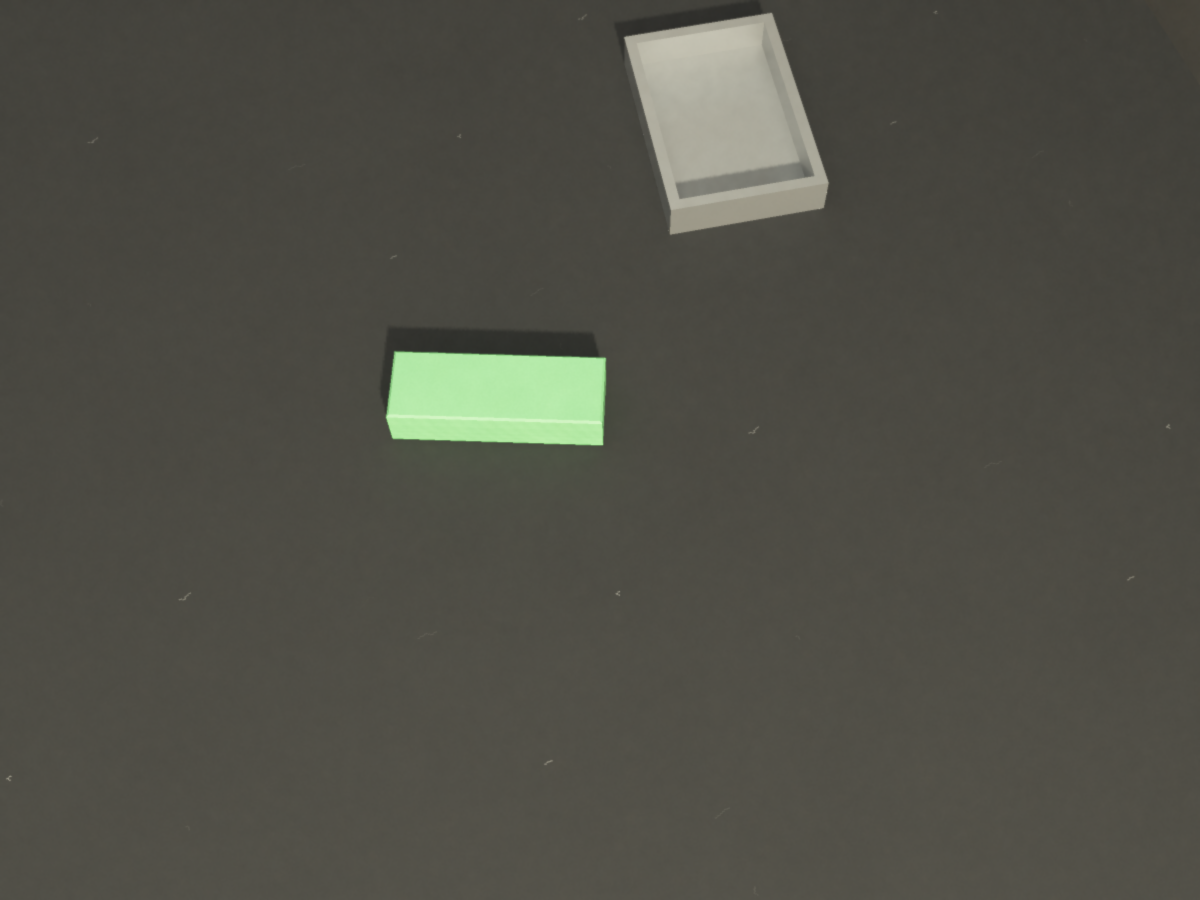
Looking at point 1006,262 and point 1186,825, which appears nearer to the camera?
point 1186,825

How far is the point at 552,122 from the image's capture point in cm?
63.5

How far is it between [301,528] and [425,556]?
48 millimetres

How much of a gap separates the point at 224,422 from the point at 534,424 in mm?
122

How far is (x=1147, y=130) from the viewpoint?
62.8 centimetres

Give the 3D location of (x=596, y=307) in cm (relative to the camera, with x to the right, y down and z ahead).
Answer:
(-0.1, -5.7, 59.2)

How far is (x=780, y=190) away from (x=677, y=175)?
0.154ft

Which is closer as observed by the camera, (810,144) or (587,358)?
(587,358)

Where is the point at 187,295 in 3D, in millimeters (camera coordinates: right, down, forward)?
(-167, -62, 598)

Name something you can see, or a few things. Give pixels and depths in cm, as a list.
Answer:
- block (497, 398): 55.2 cm

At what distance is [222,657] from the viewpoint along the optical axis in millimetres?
527

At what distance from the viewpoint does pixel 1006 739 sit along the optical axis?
50.9 centimetres

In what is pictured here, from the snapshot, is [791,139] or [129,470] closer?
[129,470]

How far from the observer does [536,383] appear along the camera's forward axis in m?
0.555

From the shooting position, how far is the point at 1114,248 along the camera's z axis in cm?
60.0

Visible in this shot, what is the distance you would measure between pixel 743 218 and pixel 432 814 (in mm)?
269

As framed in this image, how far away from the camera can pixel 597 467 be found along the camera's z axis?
559 millimetres

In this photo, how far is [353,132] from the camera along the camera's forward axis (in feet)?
2.081
